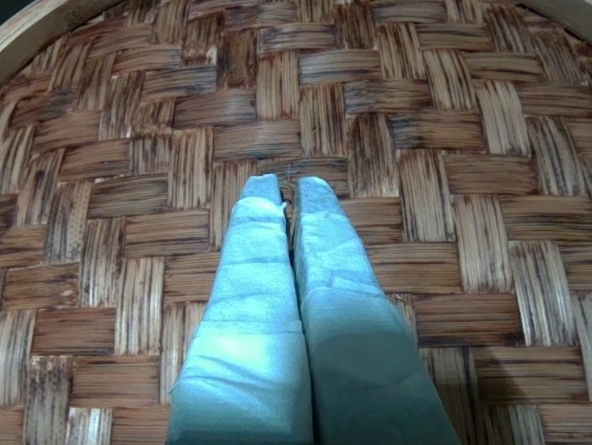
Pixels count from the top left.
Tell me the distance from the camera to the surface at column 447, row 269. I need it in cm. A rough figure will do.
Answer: About 14cm
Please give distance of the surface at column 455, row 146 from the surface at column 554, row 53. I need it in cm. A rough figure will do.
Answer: About 5cm
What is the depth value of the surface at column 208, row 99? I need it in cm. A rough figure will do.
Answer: About 15cm
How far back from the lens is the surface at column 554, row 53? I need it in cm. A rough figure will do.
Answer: About 16cm
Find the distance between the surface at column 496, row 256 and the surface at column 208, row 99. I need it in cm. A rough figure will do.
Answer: About 9cm
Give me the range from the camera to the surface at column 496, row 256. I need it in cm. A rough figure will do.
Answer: About 14cm
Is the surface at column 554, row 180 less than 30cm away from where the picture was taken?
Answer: Yes
